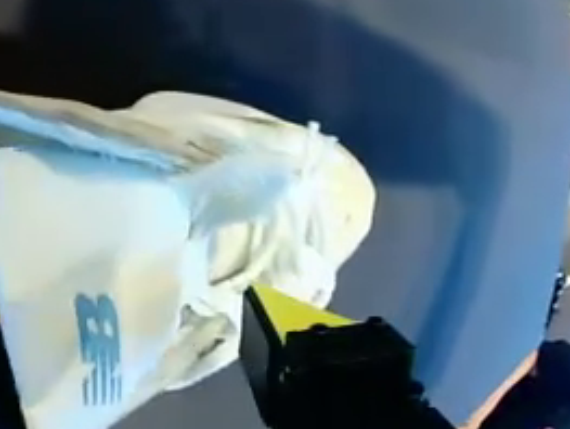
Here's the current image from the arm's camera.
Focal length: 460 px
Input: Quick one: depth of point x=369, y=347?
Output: 3.6 in
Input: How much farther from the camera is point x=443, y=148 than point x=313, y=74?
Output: 4.6 in
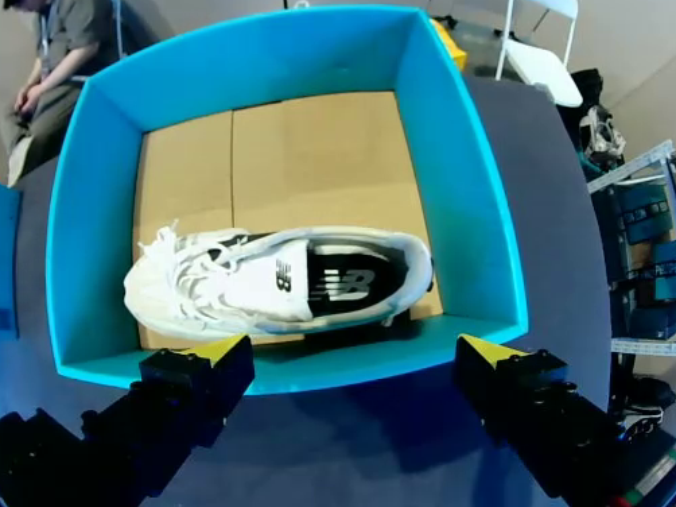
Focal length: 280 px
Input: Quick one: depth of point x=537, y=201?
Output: 12.4 in
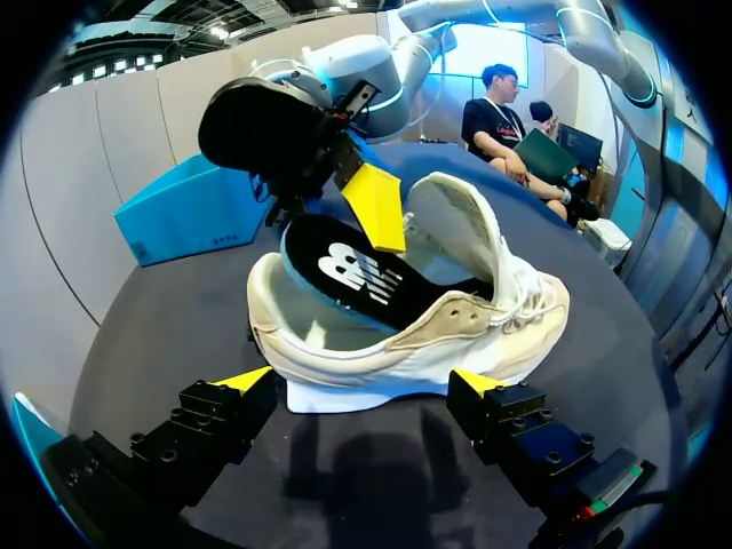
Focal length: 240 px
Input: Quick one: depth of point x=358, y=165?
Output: 4.5 in
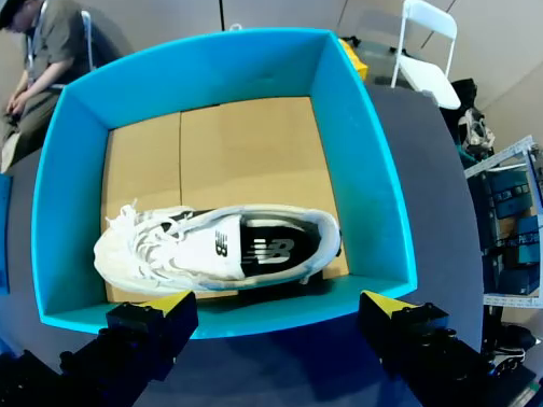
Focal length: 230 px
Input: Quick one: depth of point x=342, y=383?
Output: 9.6 in
